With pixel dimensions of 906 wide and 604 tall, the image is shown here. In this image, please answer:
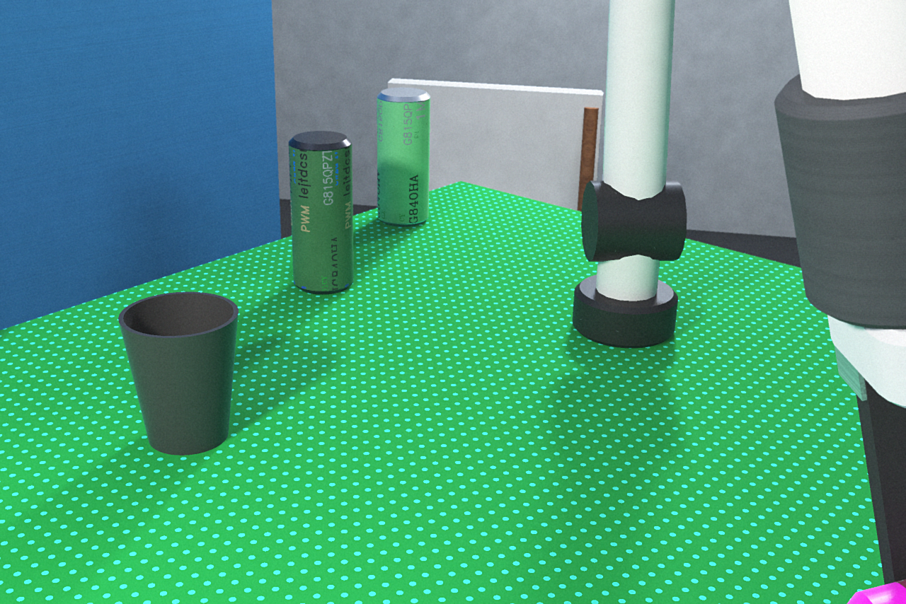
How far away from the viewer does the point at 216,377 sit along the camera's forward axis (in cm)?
69.9

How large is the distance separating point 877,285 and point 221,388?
1.551ft

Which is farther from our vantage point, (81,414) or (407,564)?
(81,414)

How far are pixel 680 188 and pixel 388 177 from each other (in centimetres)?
35.6

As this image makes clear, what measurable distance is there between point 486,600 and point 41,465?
11.95 inches

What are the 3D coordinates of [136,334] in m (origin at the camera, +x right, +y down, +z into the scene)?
(-0.192, 0.020, 0.675)

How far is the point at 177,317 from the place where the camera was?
73.8 centimetres

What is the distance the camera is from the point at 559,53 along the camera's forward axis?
12.728 ft

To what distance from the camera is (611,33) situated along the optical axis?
0.840 meters

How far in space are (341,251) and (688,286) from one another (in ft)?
1.029

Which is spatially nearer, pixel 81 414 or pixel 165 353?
pixel 165 353

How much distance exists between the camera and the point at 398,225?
114.0 cm

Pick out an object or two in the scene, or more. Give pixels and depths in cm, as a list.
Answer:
- can (403, 156): 110.9 cm

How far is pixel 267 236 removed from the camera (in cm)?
153.8

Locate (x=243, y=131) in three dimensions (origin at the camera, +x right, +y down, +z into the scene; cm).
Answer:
(-27.4, -22.3, 145.5)

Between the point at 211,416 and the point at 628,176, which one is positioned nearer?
the point at 211,416

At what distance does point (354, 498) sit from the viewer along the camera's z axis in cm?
67.2

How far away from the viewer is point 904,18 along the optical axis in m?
0.297
